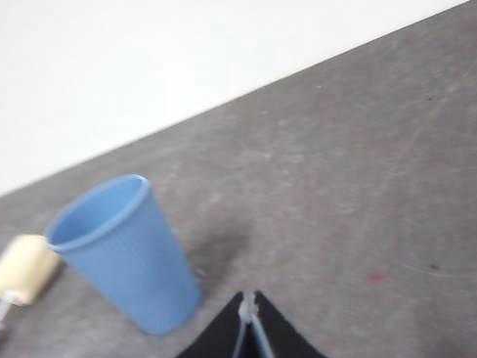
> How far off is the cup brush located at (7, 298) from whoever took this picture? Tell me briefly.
18.7 in or so.
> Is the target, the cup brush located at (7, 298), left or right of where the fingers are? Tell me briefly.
Left, I think.
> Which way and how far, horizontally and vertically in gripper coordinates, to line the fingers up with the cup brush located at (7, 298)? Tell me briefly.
Go 10.2 in to the left and 7.1 in down.
